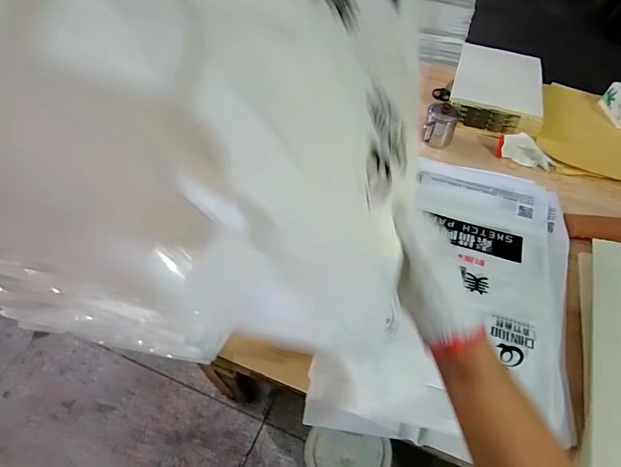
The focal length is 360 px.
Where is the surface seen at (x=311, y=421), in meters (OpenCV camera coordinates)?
(0.006, 0.309, 0.598)

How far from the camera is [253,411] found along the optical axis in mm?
1328

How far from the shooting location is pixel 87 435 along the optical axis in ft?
4.265

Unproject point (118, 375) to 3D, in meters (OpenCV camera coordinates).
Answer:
(-0.706, 0.532, 1.432)

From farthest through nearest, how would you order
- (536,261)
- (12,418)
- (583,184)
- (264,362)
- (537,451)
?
(12,418) > (583,184) > (536,261) > (264,362) > (537,451)

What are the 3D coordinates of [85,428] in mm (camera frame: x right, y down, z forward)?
(-755, 664, 1316)

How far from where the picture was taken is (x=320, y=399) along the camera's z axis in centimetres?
60.7

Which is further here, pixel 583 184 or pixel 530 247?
pixel 583 184

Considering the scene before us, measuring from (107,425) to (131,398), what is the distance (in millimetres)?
103

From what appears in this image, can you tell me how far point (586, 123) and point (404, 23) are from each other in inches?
41.45

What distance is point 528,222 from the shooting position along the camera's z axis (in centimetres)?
80.3

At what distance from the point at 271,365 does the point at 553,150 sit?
1191 mm

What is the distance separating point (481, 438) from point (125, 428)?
134.7 cm

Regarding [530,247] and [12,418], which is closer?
[530,247]

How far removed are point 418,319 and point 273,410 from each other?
1147 millimetres

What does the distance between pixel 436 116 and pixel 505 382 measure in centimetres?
80.3

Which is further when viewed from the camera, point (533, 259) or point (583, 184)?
point (583, 184)

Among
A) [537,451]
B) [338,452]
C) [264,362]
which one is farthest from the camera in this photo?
[338,452]

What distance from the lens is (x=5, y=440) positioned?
129.6 centimetres

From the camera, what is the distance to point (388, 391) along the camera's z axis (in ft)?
1.935

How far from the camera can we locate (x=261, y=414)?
132.2 cm

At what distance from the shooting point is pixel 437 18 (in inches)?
67.09

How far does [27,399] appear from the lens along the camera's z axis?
137.8 centimetres
